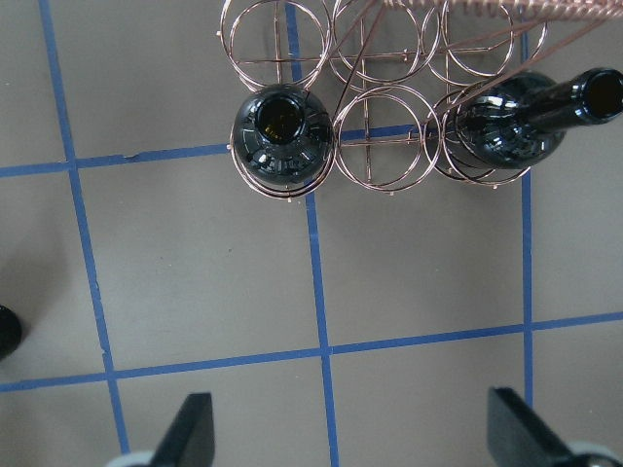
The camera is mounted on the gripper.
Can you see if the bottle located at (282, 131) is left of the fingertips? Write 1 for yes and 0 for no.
1
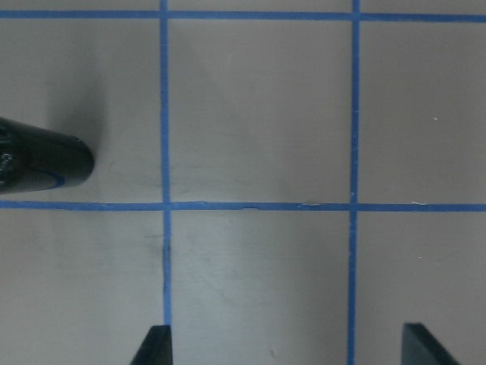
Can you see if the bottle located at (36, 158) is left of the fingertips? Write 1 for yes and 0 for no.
1
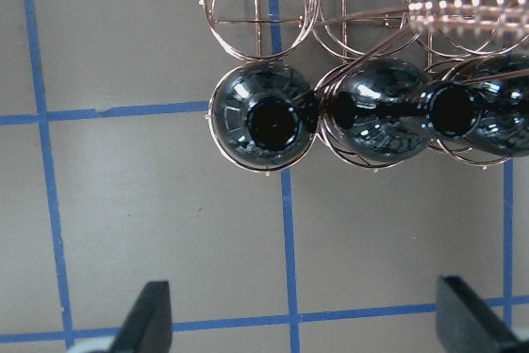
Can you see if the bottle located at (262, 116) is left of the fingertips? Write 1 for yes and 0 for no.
1
